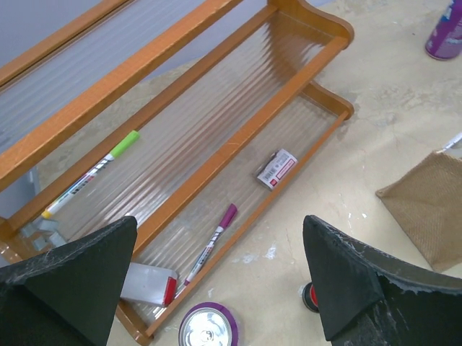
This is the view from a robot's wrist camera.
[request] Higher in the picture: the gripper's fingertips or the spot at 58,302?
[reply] the gripper's fingertips
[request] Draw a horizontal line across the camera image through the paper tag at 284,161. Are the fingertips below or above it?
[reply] below
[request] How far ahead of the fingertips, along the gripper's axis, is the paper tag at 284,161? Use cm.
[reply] about 25.1 centimeters
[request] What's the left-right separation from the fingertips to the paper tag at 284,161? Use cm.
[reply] 9.3 centimeters to the right
